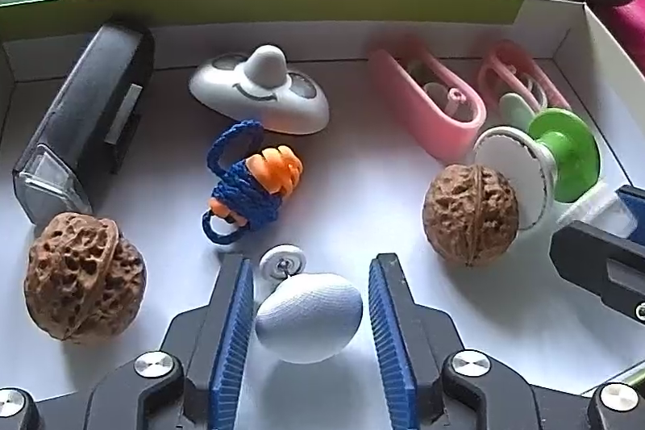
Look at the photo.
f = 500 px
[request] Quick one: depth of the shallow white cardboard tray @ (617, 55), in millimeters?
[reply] 178 mm
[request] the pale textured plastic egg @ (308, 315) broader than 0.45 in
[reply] Yes
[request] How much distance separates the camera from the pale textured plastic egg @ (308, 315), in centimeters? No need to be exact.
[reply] 10 cm
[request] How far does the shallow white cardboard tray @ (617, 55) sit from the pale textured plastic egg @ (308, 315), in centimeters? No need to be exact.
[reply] 17 cm
